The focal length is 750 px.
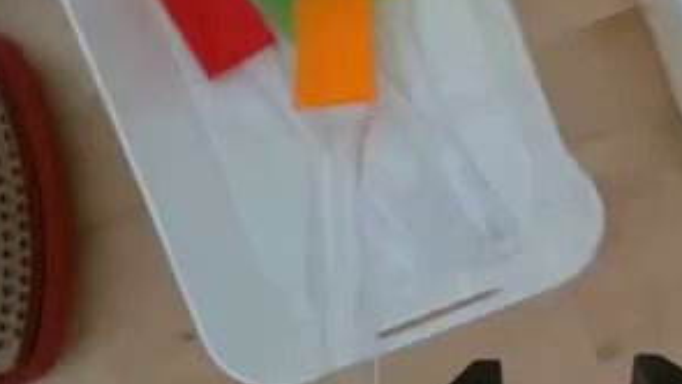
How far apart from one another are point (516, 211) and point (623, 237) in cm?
4.8

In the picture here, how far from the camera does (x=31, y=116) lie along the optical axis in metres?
0.323

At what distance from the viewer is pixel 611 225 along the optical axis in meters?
0.311

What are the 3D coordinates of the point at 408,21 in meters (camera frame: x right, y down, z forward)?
(0.029, -0.071, 0.322)

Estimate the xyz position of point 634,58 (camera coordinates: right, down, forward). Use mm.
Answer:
(127, -59, 312)

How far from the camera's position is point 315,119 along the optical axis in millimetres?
323

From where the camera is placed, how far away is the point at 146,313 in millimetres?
335

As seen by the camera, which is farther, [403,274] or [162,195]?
[403,274]

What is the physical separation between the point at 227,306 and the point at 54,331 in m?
0.104

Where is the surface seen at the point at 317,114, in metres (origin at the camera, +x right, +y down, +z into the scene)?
(-0.008, -0.032, 0.323)

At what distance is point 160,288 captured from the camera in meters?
0.335

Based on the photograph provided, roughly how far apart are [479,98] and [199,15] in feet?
0.381

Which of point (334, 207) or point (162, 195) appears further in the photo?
point (334, 207)

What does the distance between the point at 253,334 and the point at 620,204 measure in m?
0.164

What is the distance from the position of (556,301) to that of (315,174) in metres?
0.116

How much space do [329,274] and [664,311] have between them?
0.147 meters

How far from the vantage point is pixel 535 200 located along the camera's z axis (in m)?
0.314

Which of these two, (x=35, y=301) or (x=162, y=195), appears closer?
(x=162, y=195)

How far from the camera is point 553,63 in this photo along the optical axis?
12.50 inches

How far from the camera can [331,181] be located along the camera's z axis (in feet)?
1.064

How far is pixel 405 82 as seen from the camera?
32.2 cm
